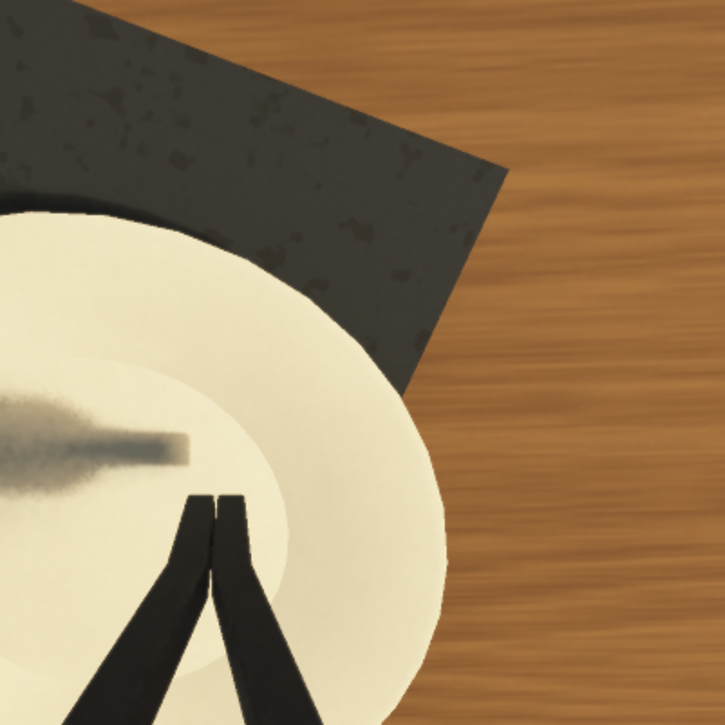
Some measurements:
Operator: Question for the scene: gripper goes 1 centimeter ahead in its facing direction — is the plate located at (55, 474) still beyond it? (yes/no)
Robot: yes
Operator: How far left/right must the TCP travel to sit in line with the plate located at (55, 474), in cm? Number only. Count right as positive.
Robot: -4.7
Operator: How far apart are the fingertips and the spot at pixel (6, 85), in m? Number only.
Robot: 0.115
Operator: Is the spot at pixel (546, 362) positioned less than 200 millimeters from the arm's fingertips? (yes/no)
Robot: yes
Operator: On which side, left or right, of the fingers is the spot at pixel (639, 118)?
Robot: right
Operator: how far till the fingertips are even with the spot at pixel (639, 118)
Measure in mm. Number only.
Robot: 32
